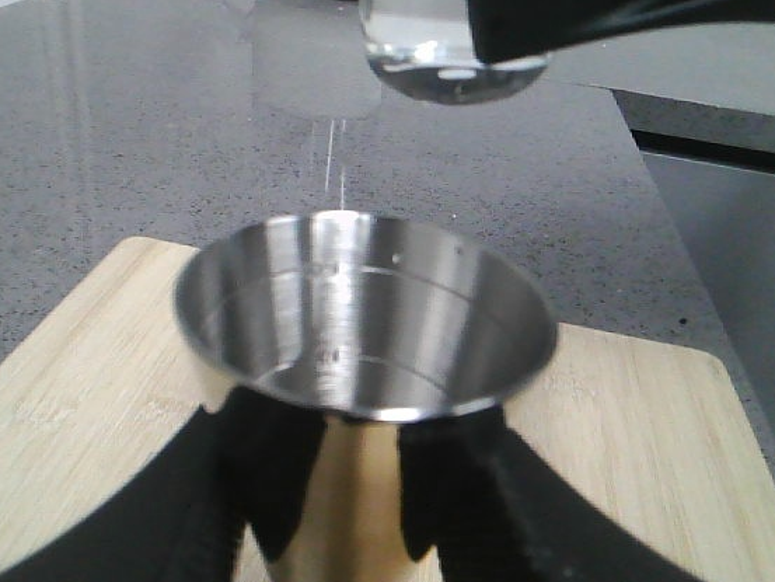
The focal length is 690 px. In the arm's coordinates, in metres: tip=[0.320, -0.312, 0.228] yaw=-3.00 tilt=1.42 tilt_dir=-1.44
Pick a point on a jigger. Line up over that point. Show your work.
Jigger: pixel (366, 316)
Going straight down, the gripper lands at: (346, 423)
Error right in the picture ≈ 0.003 m
Error up in the picture ≈ 0.005 m
Picture right, in the arm's axes = (cos(yaw), sin(yaw)) = (cos(-3.00), sin(-3.00)) = (-0.990, -0.141)
Picture up, in the arm's axes = (-sin(yaw), cos(yaw)) = (0.141, -0.990)
Move = error right × picture right + error up × picture up = 0.003 × (-0.990, -0.141) + 0.005 × (0.141, -0.990) = (-0.002, -0.005) m
New position = tip + move = (0.320, -0.312) + (-0.002, -0.005) = (0.318, -0.317) m
Distance to move = √((-0.002)² + (-0.005)²) = 0.005 m
Lined up to begin with (within 0.02 m)? 0.005 < 0.02, so yes
